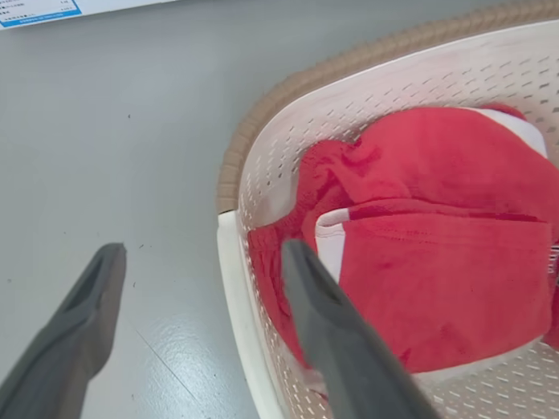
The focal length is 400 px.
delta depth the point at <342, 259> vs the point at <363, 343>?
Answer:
That's about 0.192m.
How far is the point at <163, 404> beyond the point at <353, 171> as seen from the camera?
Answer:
It's 0.045m deeper.
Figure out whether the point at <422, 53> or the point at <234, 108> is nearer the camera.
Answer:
That would be the point at <422, 53>.
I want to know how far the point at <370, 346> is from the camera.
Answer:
Close to 0.071m.
